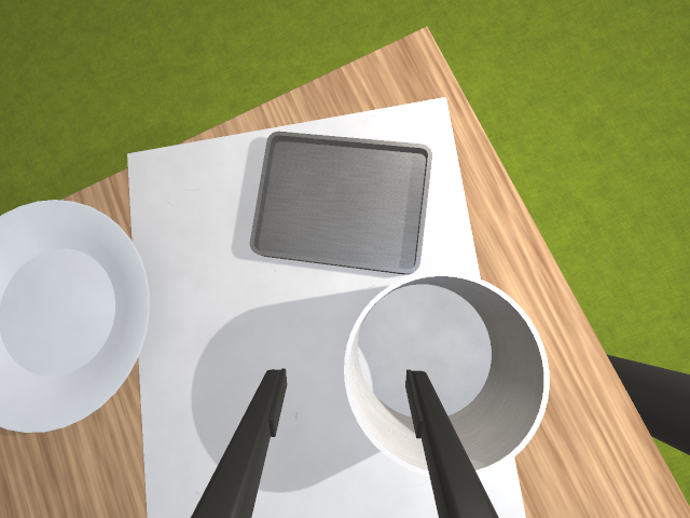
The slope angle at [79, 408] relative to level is 20 degrees.
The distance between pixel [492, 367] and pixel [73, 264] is 45.6 centimeters.
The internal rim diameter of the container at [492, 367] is 13.2 centimeters.
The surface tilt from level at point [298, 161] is 0 degrees.
